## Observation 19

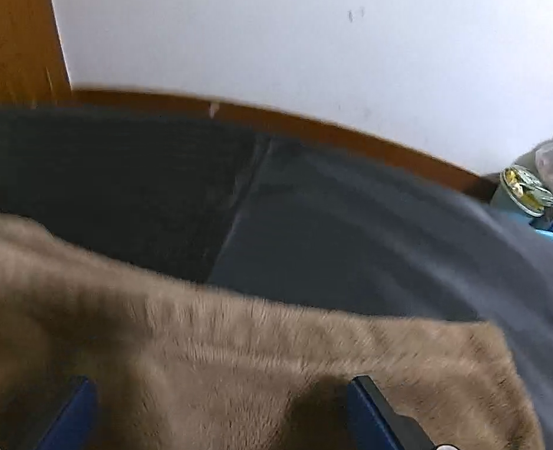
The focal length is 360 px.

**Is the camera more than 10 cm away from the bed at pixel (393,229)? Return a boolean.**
true

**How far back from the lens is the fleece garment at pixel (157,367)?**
about 11.5 cm

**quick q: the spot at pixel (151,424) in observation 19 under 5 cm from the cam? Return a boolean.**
false

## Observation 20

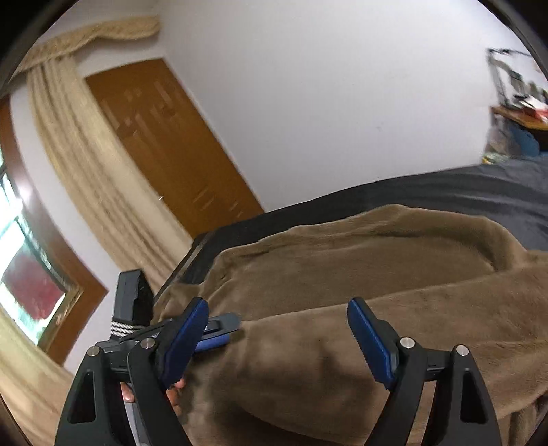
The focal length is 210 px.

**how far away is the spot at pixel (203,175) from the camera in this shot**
about 155.5 cm

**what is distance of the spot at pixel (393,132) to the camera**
about 114.9 cm

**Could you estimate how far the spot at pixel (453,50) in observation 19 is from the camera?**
about 105.9 cm

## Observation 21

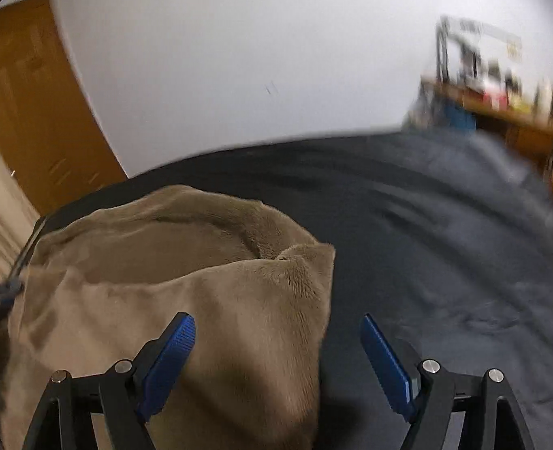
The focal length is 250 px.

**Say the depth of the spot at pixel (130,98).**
about 132.3 cm

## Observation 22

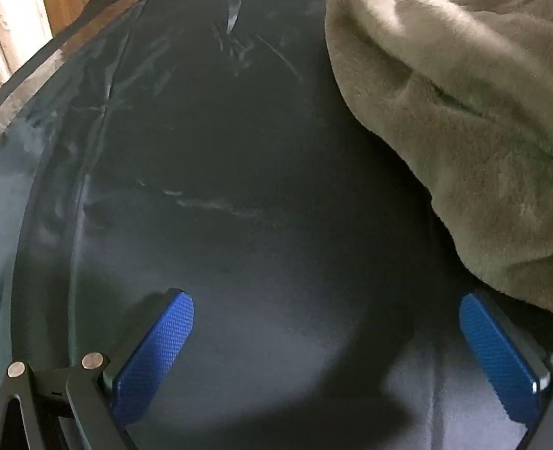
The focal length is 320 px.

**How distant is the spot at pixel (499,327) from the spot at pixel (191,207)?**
about 15.6 cm

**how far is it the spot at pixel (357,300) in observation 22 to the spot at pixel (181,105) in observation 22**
about 17.7 cm

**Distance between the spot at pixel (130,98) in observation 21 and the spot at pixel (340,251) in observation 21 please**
about 173.7 cm

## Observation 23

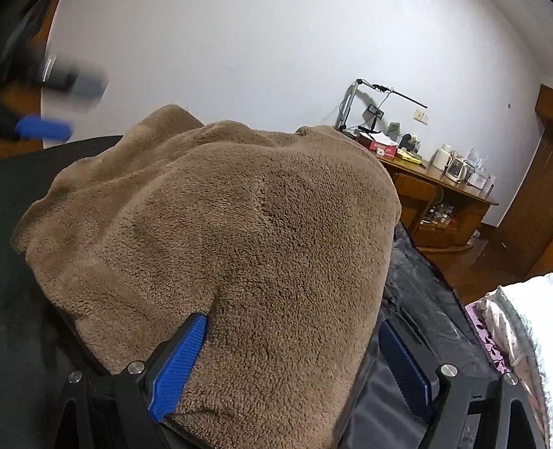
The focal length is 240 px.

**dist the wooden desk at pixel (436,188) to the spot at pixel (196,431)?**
about 165.9 cm

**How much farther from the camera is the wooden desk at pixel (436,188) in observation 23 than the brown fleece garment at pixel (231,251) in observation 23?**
about 119.8 cm

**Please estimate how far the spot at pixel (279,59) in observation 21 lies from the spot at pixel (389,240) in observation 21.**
about 135.7 cm

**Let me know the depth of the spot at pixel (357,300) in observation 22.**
about 14.8 cm

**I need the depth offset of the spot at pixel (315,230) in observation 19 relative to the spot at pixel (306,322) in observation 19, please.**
about 7.3 cm

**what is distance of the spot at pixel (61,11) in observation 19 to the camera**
about 116.3 cm

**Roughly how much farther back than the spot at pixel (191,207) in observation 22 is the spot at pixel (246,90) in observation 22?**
about 5.0 cm

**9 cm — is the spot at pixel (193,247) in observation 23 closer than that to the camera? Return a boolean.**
false

